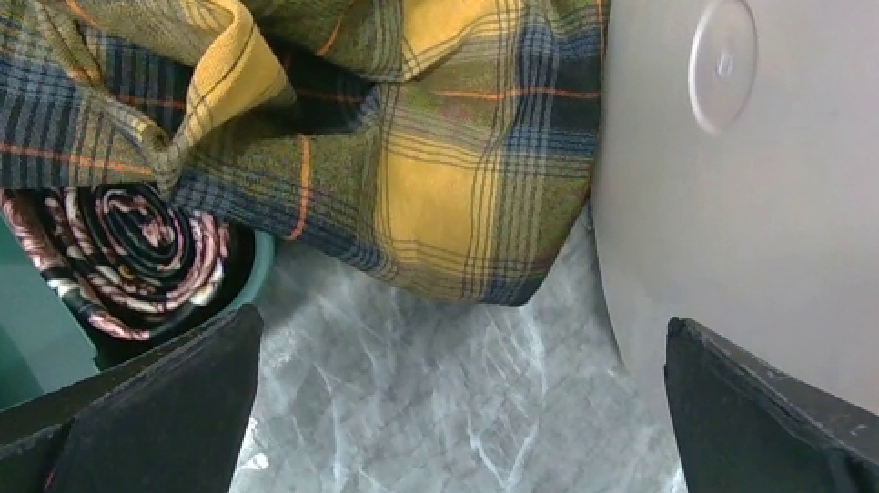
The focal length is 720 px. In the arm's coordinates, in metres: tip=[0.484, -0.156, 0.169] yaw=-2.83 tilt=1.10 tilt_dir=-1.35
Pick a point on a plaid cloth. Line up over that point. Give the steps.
Plaid cloth: pixel (315, 19)
Going straight down, the gripper lands at: (407, 363)
Error right in the image ≈ -0.039 m
Error up in the image ≈ 0.098 m
Image right, in the arm's axes = (cos(yaw), sin(yaw)) = (cos(-2.83), sin(-2.83)) = (-0.952, -0.307)
Image up, in the arm's axes = (-sin(yaw), cos(yaw)) = (0.307, -0.952)
Move = error right · image right + error up · image up = -0.039 · (-0.952, -0.307) + 0.098 · (0.307, -0.952) = (0.067, -0.081) m
Goal = tip + move = (0.484, -0.156) + (0.067, -0.081) = (0.551, -0.237) m
Length of the move = √(0.067² + (-0.081)²) = 0.105 m
Lined up already (within 0.02 m)? 0.105 ≥ 0.02, so no
